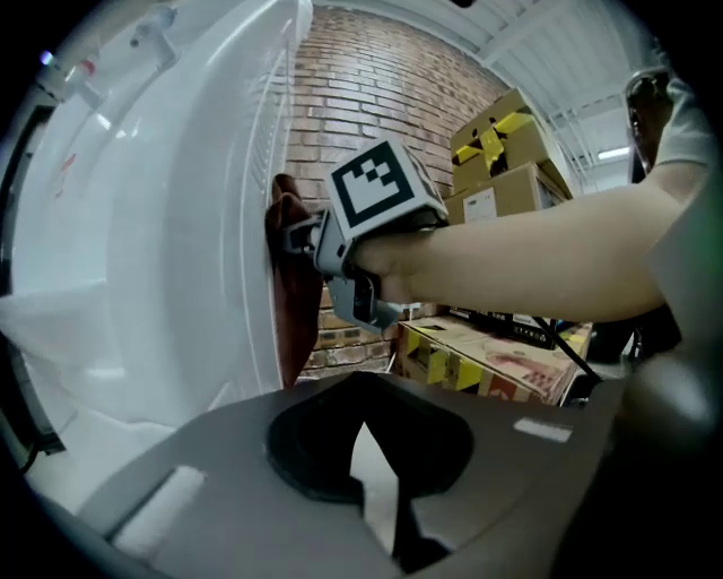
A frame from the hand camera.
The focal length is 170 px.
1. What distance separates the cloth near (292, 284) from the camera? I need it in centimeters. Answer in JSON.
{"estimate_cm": 20.4}
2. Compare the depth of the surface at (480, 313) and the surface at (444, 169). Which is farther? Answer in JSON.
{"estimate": "surface at (444, 169)"}
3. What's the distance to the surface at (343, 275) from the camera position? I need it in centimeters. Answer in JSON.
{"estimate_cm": 14.0}
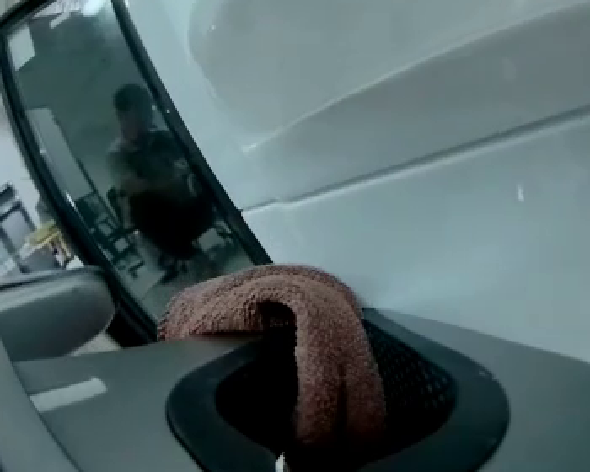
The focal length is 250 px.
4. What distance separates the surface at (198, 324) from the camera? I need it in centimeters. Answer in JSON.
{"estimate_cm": 9.7}
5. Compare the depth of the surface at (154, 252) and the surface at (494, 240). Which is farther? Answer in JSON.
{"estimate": "surface at (154, 252)"}
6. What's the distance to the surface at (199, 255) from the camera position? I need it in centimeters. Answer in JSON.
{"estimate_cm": 60.4}
